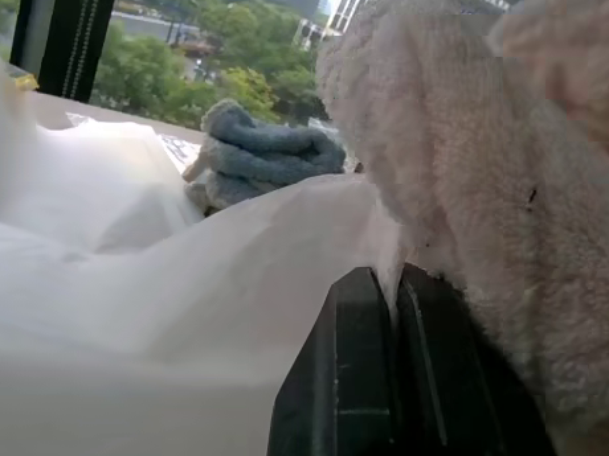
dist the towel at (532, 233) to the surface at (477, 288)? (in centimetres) around 1.1 cm
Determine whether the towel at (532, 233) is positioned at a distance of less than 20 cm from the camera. yes
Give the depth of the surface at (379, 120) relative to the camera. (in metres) around 0.083 m
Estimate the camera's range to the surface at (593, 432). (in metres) around 0.070 m
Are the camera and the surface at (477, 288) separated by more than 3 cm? yes
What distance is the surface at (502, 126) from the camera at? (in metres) around 0.074 m
